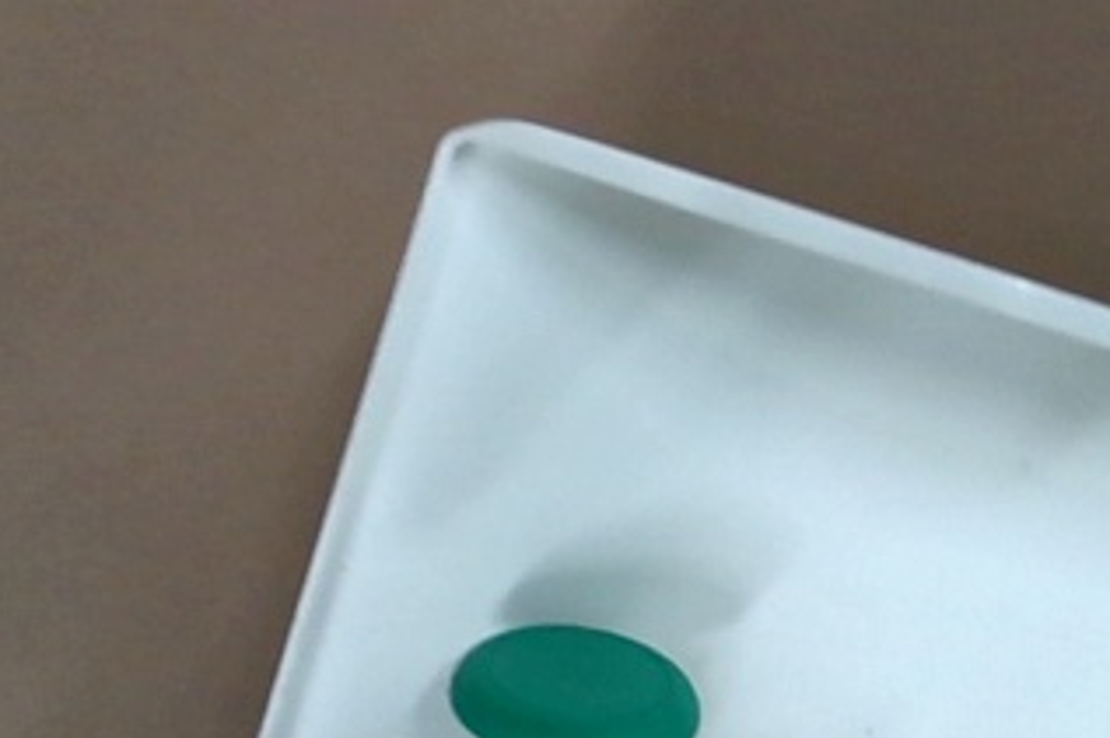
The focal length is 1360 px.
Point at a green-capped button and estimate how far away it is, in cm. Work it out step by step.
Pixel: (572, 708)
Endpoints: (453, 708), (698, 708)
Size in pixels = 698 - 453 = 245 px
Real size ≈ 3.7 cm
Distance from the camera = focal length × real size / size in pixels = 1360 × 3.7 / 245 = 20.5 cm
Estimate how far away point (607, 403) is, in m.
0.215
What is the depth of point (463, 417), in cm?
21.3
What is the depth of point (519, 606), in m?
0.220
